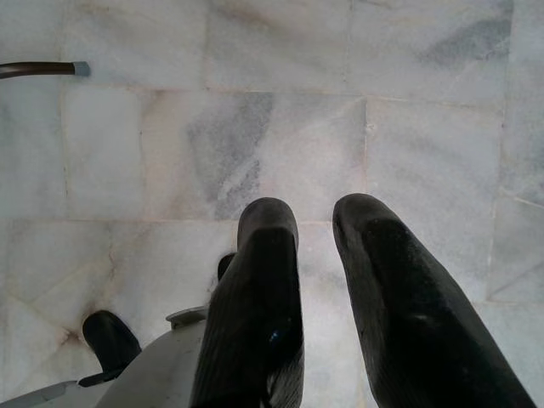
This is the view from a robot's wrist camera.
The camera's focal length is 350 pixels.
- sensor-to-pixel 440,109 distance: 65.5 centimetres
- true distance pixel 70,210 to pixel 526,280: 89.1 centimetres
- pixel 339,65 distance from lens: 65.1 centimetres
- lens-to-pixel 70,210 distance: 63.4 centimetres
